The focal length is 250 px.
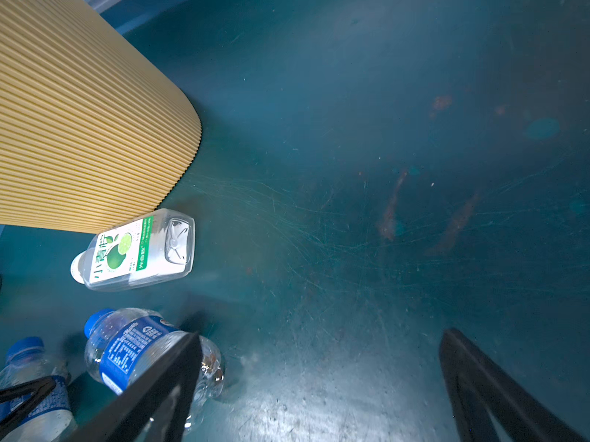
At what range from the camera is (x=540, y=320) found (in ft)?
0.46

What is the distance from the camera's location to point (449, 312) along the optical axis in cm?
16.2

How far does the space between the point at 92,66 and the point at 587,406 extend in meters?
0.41

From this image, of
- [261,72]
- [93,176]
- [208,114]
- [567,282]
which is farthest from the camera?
[208,114]

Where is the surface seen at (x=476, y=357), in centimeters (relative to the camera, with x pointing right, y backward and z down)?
(5.5, -7.4, 3.9)

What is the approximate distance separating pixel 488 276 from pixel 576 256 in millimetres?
47

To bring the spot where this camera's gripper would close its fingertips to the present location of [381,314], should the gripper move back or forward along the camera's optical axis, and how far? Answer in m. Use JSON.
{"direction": "forward", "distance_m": 0.085}

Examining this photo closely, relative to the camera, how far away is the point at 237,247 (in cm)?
26.2

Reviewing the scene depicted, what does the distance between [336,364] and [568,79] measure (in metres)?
0.25

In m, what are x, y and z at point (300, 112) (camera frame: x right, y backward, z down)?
(0.007, -0.263, -0.111)

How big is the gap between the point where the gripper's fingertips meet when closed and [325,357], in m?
0.11

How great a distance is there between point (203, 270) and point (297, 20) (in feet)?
1.00

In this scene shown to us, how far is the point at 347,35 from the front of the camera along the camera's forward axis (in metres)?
0.26

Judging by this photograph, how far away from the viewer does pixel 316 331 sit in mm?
203

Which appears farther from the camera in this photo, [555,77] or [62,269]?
[62,269]

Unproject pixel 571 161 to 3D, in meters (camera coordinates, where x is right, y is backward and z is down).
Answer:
(0.179, -0.145, -0.036)

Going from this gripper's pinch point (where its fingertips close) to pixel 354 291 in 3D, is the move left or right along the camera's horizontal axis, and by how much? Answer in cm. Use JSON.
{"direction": "right", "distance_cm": 4.2}

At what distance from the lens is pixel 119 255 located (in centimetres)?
28.6

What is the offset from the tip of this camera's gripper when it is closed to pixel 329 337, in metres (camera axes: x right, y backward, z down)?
(0.021, -0.100, 0.040)

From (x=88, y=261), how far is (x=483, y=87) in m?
0.43

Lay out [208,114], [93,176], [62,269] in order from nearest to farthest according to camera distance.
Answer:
[93,176], [208,114], [62,269]

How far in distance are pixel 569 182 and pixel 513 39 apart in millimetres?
117

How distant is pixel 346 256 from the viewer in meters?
0.20

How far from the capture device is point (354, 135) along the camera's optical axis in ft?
0.74

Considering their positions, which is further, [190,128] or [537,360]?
[190,128]

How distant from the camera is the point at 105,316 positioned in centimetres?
26.7
